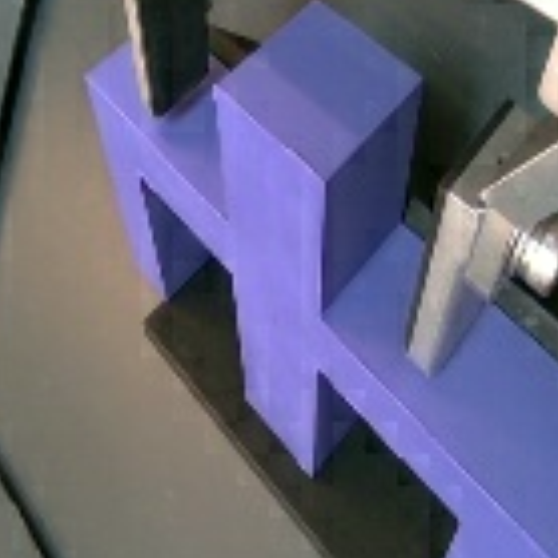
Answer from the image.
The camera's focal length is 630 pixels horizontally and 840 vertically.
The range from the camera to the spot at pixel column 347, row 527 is 189mm.
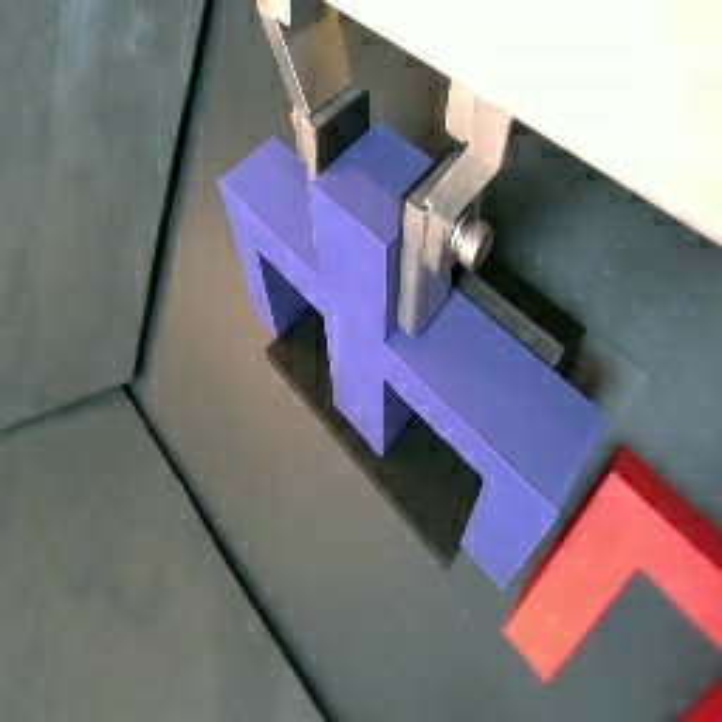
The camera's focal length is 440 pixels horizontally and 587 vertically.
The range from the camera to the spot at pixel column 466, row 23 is 67mm.
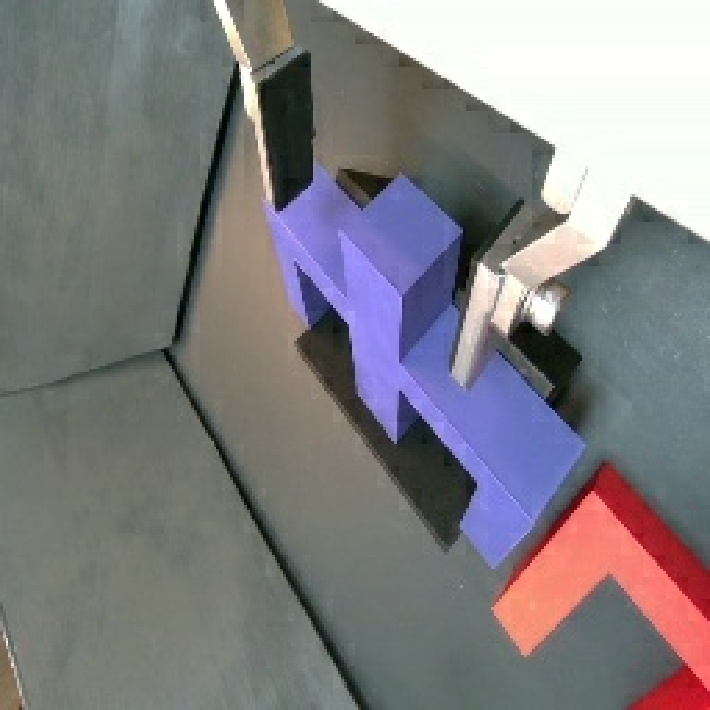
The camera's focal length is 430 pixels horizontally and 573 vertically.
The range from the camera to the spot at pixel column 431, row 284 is 152mm.
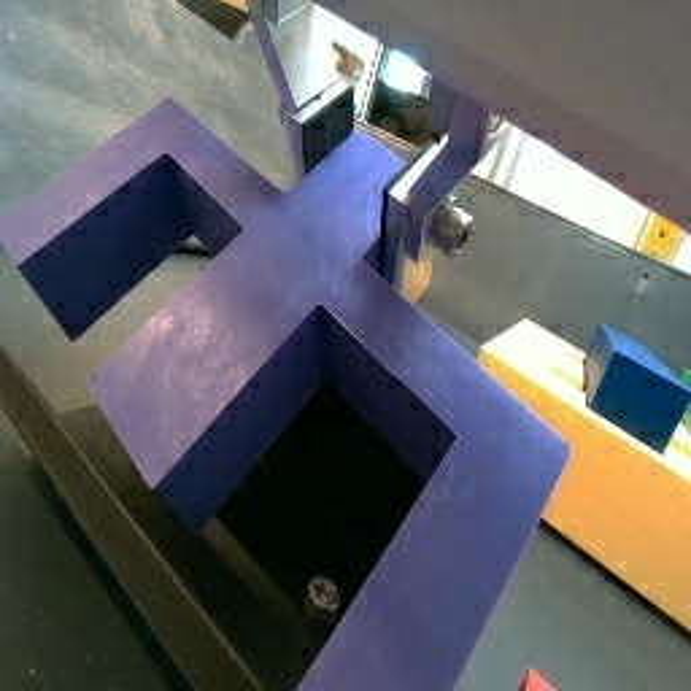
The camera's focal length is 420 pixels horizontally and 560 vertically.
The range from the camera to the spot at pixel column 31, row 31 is 280mm.
